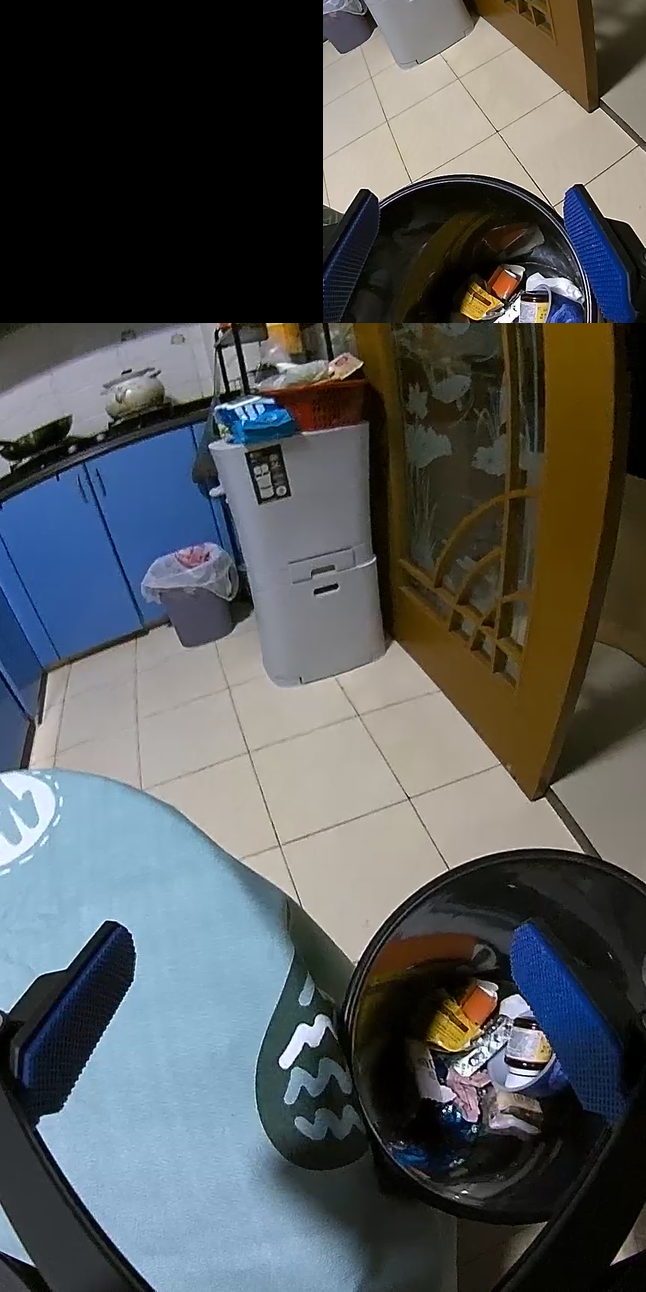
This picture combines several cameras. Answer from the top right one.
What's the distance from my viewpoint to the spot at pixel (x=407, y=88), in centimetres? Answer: The camera is 122.6 cm from the spot at pixel (x=407, y=88).
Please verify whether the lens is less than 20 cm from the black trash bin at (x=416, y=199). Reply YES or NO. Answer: NO.
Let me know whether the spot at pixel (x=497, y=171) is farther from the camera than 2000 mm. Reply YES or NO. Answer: NO.
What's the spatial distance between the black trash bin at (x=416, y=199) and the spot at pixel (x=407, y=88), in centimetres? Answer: 100.9 cm or so.
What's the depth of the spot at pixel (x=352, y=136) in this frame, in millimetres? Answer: Close to 1174 mm.
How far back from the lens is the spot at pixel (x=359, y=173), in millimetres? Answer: I'd say 1072 mm.
